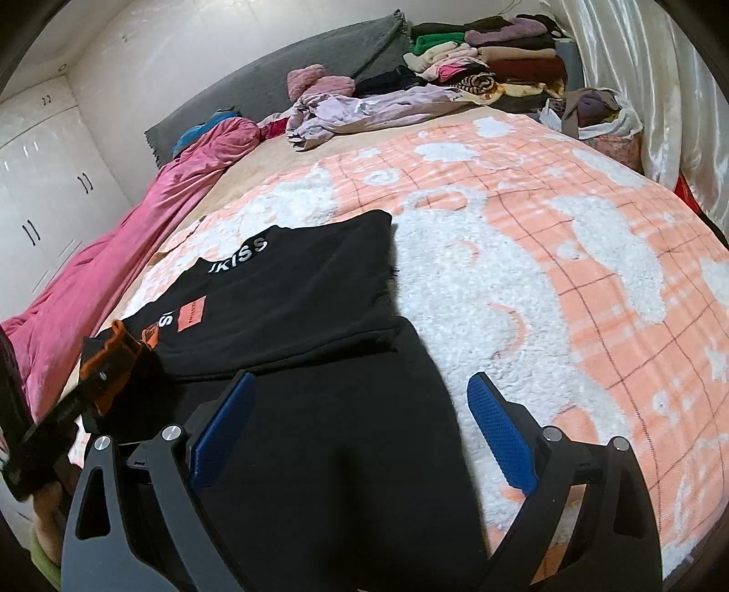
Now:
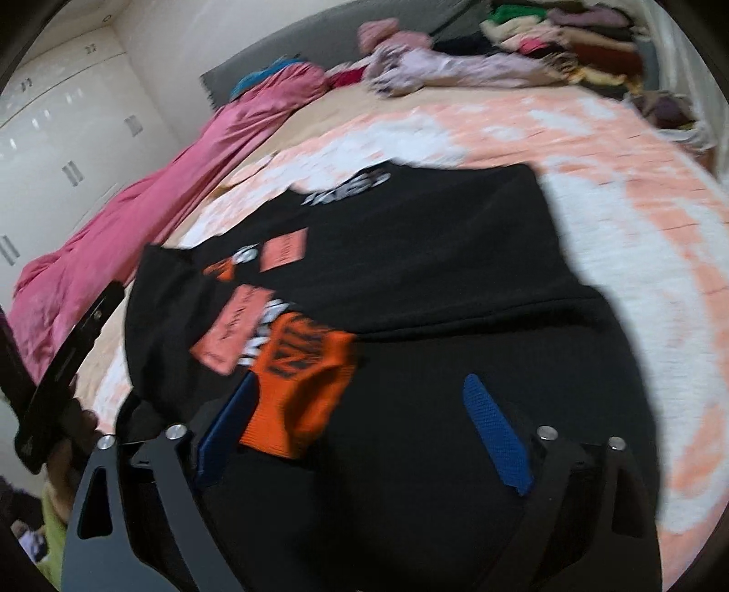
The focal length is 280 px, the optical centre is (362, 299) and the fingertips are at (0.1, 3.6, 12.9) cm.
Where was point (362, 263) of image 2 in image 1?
[239, 319]
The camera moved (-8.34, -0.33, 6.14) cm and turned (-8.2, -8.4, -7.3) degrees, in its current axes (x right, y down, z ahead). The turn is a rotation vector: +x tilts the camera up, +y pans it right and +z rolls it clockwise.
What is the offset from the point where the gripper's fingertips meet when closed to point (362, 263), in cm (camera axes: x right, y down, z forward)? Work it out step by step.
Match in image 1: (239, 319)
Lens distortion: too large to triangulate
Estimated depth: about 21.2 cm
Right of the camera = (x - centre x) * depth / focal length = (362 - 362) * 21.2 / 280 = 0.0 cm
Down from the camera = (y - centre y) * depth / focal length = (263 - 299) * 21.2 / 280 = -2.7 cm
From the fingertips = (right, down, depth) - fingertips = (0.0, -2.7, 21.2) - (0.1, 3.6, 12.9) = (-0.1, -6.3, 8.3) cm
Between the fingers? no
